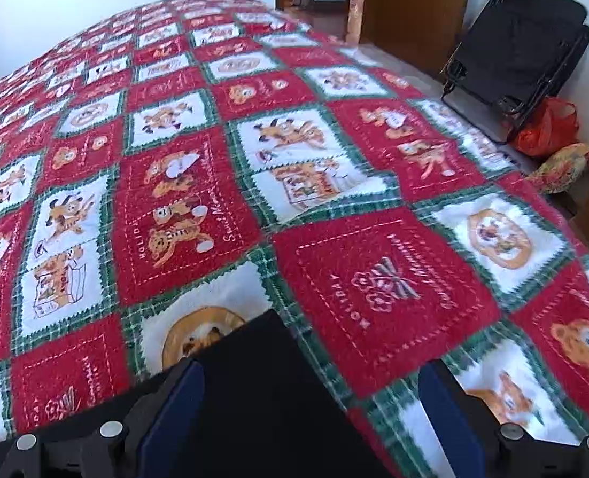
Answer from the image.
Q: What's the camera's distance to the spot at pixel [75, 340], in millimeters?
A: 151
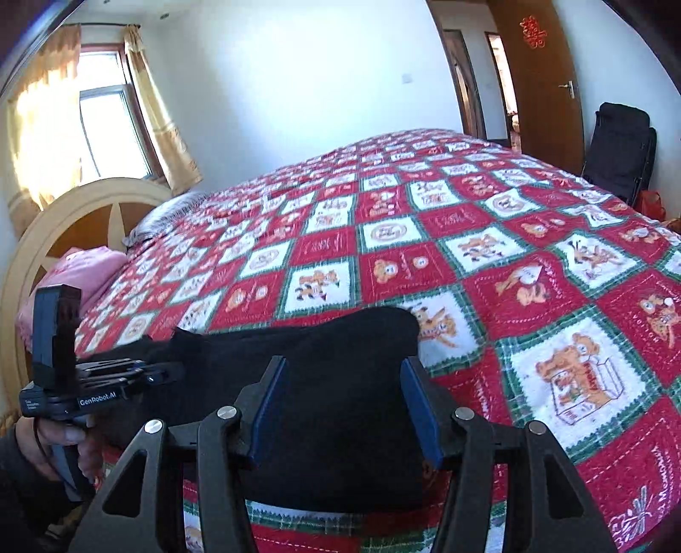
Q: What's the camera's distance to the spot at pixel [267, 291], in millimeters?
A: 304
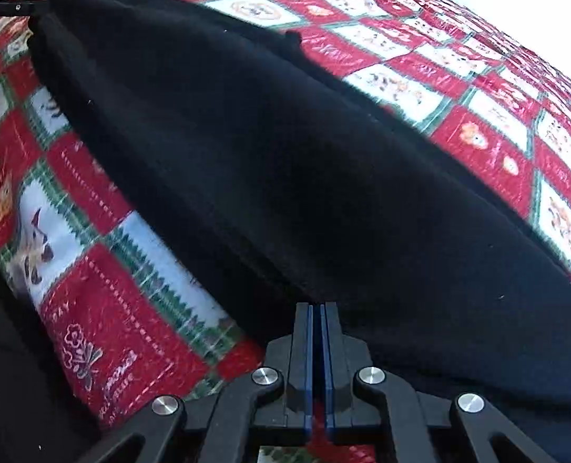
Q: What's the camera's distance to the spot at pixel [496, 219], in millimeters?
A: 142
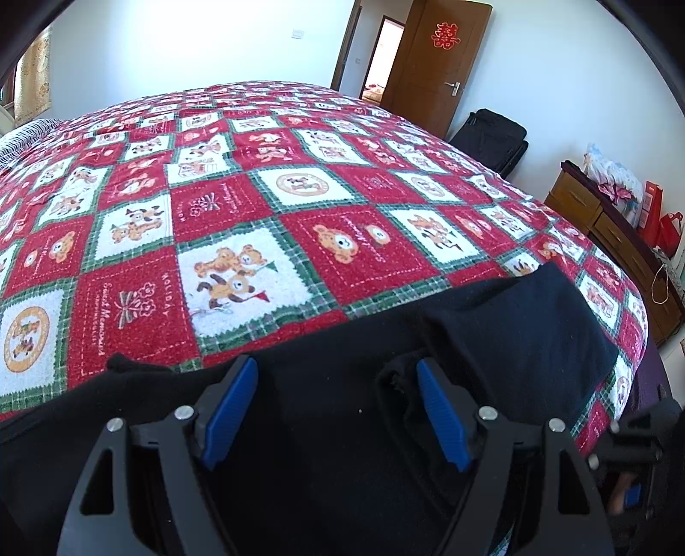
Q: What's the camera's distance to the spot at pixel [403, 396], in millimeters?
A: 118
